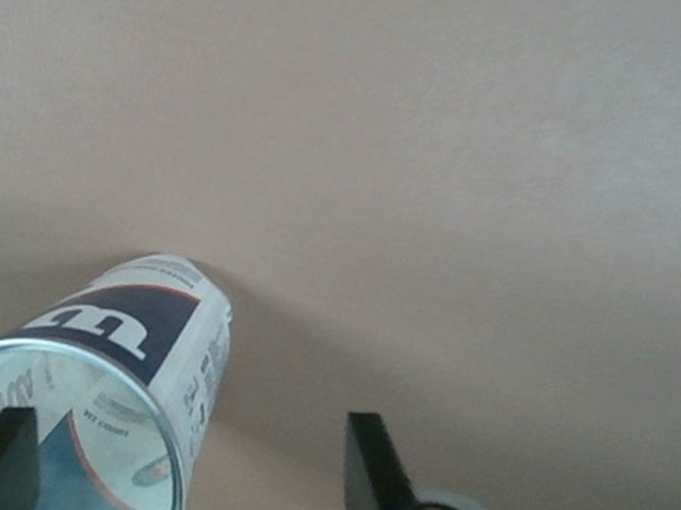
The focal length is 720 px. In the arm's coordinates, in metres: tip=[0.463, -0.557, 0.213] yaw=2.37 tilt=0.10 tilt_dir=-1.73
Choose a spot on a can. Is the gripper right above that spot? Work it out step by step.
Can: pixel (116, 369)
Where the gripper would land: (242, 311)
Offset right in the picture ≈ -0.022 m
Offset up in the picture ≈ 0.017 m, ignoring height (the point only appears below the landing spot because of the viewpoint)
Picture right, in the arm's axes = (cos(yaw), sin(yaw)) = (cos(2.37), sin(2.37)) = (-0.717, 0.697)
Picture up, in the arm's axes = (-sin(yaw), cos(yaw)) = (-0.697, -0.717)
Move = offset right · picture right + offset up · picture up = -0.022 · (-0.717, 0.697) + 0.017 · (-0.697, -0.717) = (0.004, -0.028) m
Goal = tip + move = (0.463, -0.557) + (0.004, -0.028) = (0.467, -0.585) m
Distance to move = √(0.004² + (-0.028)²) = 0.028 m
Lined up (within 0.02 m)? 0.028 ≥ 0.02, so no
